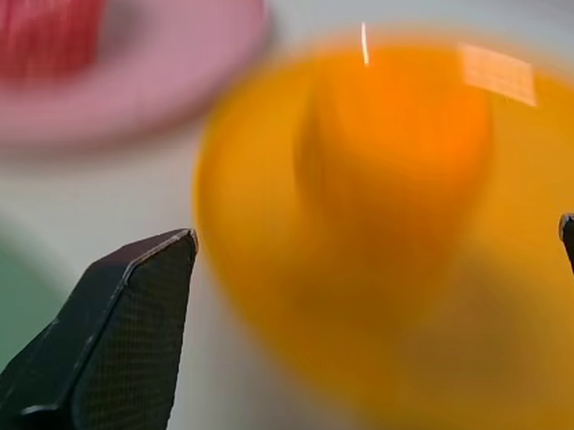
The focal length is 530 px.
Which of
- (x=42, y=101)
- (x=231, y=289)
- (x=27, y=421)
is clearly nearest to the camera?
(x=27, y=421)

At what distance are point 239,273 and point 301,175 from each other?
48 millimetres

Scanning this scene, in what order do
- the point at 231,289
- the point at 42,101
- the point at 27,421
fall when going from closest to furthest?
the point at 27,421 < the point at 231,289 < the point at 42,101

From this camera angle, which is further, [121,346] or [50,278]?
[50,278]

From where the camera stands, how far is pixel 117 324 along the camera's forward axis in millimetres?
69

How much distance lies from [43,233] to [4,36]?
85 millimetres

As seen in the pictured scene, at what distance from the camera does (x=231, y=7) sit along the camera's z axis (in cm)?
28.7

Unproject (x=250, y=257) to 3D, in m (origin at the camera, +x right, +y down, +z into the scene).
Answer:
(-0.012, 0.014, 0.174)

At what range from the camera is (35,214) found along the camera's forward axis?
0.197m

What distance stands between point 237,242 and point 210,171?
0.033 meters

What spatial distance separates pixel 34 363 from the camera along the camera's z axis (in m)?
0.063

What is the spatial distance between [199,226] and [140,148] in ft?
0.195

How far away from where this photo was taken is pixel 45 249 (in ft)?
0.610

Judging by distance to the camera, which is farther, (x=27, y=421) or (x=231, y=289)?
(x=231, y=289)

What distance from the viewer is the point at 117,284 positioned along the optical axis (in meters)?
0.072

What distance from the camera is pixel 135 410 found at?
2.84 inches

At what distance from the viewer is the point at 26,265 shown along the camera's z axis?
0.180m

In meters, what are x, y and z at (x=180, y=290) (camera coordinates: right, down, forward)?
(-0.018, 0.013, 0.095)

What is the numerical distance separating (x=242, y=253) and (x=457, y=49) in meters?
0.156

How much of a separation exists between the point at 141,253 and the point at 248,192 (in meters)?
0.111

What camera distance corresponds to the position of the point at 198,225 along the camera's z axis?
0.179 meters

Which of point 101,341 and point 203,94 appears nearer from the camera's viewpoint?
point 101,341

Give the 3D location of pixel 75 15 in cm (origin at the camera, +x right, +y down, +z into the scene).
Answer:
(-8.7, -8.3, 22.5)
